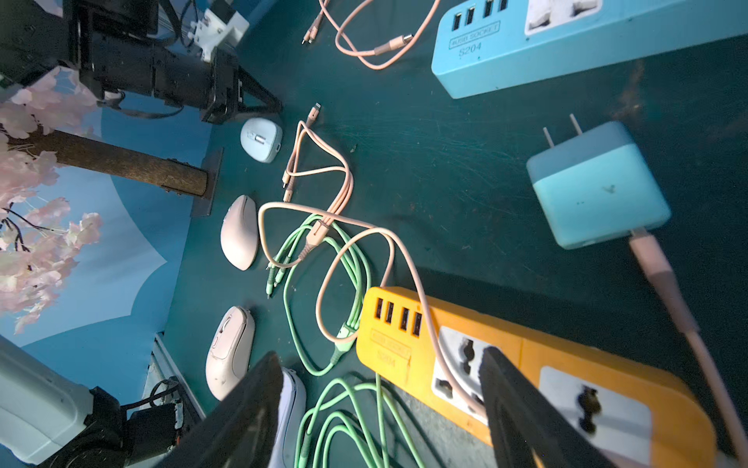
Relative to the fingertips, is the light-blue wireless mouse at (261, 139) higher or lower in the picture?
Higher
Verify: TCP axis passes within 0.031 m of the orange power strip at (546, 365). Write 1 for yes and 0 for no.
0
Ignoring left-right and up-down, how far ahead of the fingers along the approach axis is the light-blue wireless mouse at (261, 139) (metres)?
Around 0.333 m
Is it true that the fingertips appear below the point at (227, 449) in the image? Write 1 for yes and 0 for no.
0
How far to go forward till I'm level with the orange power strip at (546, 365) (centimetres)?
Around 1.5 cm
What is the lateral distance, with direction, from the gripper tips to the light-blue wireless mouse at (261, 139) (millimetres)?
Left 172 mm
